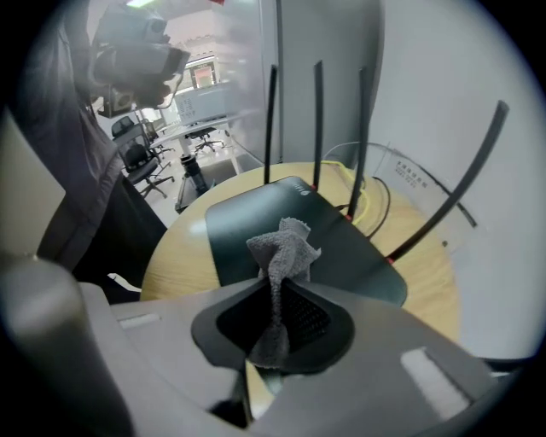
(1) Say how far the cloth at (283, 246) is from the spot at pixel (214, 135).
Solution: 3869 mm
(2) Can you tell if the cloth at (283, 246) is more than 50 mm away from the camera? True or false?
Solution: True
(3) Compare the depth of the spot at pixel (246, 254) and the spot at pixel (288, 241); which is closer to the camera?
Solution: The spot at pixel (288, 241)
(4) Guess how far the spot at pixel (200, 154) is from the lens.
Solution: 2399 mm
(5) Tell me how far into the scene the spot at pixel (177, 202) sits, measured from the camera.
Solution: 613 mm
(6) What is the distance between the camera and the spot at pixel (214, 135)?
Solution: 2890 mm
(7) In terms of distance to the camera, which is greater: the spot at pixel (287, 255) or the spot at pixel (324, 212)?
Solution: The spot at pixel (324, 212)
